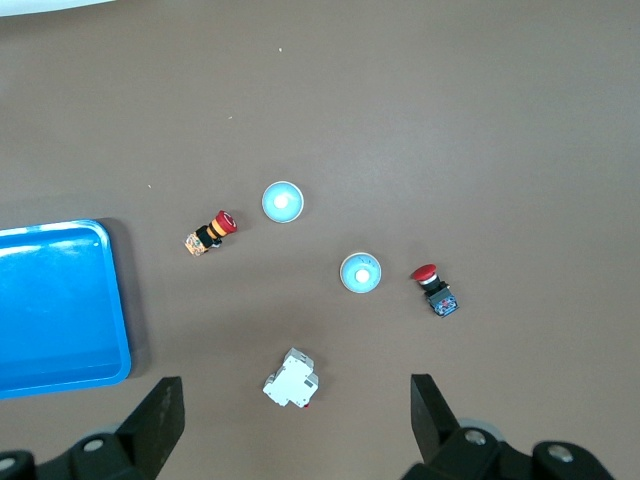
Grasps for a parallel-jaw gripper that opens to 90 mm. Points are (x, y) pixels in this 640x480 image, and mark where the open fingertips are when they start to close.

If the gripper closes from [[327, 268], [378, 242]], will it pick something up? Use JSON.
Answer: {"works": false, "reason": "slips"}

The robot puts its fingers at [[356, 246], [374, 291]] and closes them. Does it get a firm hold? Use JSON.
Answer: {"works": true}

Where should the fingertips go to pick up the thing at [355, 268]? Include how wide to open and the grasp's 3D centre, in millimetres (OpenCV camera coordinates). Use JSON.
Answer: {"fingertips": [[337, 282], [383, 259]], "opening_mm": 80, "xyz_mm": [59, 46, 604]}

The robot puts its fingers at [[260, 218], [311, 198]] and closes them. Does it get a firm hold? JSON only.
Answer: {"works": true}

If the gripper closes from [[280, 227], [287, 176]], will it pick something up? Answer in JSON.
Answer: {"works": true}

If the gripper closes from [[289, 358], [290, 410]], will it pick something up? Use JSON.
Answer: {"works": false, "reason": "finger_hits_object"}

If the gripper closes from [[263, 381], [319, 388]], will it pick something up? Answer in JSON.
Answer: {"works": true}

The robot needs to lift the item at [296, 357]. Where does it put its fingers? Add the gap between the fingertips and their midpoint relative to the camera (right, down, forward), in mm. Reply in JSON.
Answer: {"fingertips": [[265, 372], [320, 382]], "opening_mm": 90, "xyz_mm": [-47, 218, 620]}

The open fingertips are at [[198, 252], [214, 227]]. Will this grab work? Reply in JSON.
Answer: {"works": false, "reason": "finger_hits_object"}

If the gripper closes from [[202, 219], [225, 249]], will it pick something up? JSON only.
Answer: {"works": true}

